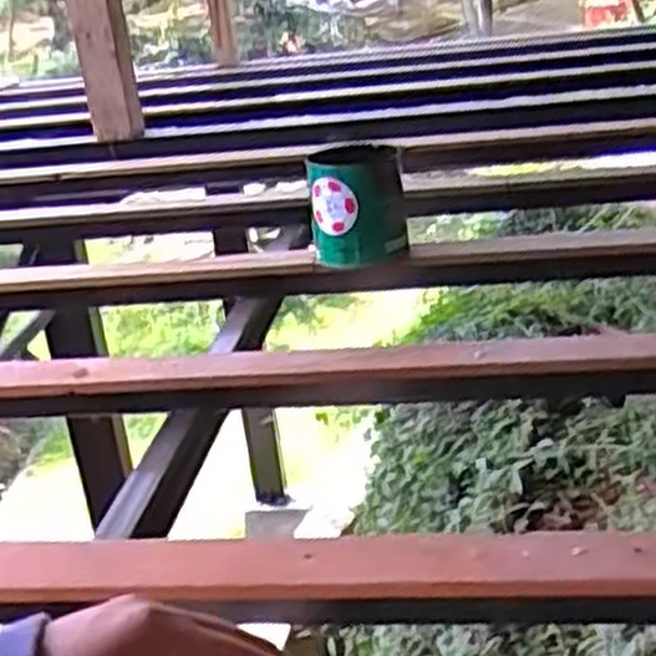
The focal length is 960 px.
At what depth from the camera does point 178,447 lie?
59.15 inches

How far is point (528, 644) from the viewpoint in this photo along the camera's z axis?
2.379 meters

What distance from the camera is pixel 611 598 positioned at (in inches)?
36.85

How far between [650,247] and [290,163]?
4.356 feet

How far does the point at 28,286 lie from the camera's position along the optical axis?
212.0cm

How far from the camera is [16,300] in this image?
210.0 centimetres

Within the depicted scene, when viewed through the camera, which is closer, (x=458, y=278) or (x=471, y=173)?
(x=458, y=278)

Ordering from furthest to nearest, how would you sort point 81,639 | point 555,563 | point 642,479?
point 642,479 > point 555,563 > point 81,639

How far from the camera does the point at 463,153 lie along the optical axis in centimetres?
282.6

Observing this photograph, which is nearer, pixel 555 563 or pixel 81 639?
pixel 81 639

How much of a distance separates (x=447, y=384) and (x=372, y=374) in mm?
113

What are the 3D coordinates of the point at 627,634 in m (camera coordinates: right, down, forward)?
(0.673, 0.687, 2.149)

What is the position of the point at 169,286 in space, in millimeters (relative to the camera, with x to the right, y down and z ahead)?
(-340, -89, 2078)

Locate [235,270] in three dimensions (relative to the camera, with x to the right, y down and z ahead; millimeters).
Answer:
(-194, -121, 2027)

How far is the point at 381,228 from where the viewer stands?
1860 mm

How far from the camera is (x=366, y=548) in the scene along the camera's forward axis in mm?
1035

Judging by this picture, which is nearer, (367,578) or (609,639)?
(367,578)

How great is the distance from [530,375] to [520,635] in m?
1.232

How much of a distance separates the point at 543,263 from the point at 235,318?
2.000 feet

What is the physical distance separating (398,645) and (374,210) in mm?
1312

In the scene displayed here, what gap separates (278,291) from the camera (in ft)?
6.494

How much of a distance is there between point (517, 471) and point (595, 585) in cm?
200.7

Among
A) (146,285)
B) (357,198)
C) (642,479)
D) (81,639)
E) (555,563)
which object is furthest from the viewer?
(642,479)
